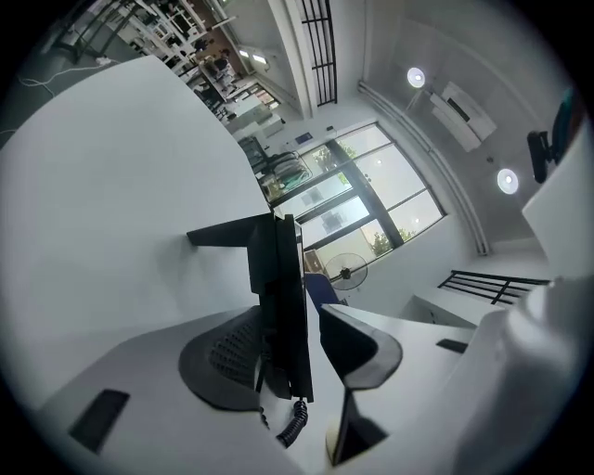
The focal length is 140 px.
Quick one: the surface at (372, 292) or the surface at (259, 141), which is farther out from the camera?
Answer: The surface at (259, 141).
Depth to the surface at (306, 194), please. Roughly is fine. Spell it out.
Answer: Three hundred sixty centimetres.
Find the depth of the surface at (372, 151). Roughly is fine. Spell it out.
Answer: Three hundred thirty-five centimetres.
